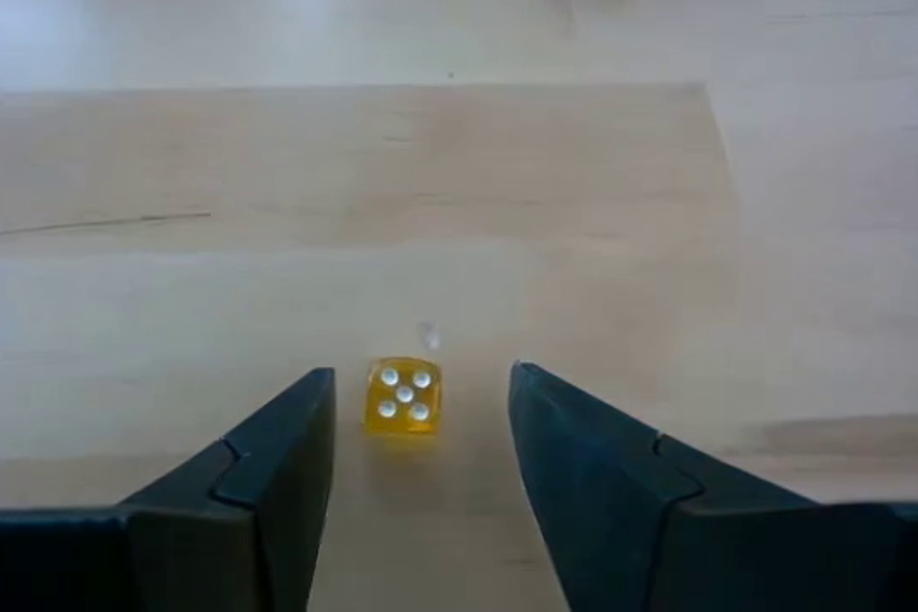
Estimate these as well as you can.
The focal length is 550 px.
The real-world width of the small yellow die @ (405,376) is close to 1.5 centimetres.
